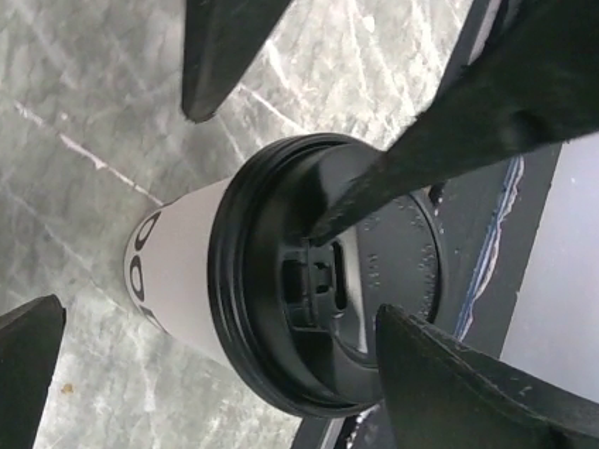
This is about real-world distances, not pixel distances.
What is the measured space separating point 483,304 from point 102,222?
290mm

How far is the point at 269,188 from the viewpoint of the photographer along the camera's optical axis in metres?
0.16

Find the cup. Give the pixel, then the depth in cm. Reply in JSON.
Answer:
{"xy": [181, 277], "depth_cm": 17.8}

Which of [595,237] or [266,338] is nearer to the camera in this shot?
[266,338]

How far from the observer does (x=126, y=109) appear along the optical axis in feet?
0.81

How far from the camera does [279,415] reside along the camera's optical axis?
30.1cm

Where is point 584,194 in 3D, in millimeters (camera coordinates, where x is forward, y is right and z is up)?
(522, 252, 26)

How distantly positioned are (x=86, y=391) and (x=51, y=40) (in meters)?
0.15

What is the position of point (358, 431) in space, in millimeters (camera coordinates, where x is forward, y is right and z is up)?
(338, 36, -126)

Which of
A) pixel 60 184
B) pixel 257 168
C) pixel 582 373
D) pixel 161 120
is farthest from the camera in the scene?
pixel 582 373

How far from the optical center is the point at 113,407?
0.24 metres

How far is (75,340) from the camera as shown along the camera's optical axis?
0.755 feet

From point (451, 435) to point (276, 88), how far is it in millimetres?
238

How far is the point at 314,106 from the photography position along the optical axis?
322 mm

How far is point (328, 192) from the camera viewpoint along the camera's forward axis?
0.536 ft

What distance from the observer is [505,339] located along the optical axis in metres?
0.43

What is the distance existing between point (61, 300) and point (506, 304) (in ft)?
1.10

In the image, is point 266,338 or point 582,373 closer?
point 266,338
